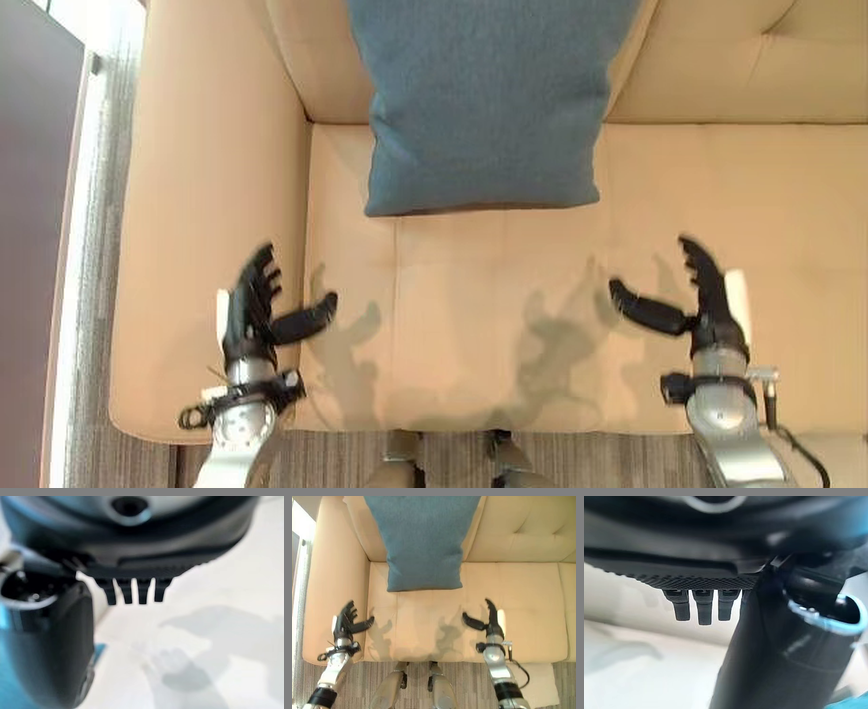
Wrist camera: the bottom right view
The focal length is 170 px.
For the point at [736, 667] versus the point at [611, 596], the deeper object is the point at [611, 596].
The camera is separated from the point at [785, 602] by 6 cm.
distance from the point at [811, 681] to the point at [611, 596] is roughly 25 cm
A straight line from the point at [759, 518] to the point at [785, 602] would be 3 cm long.
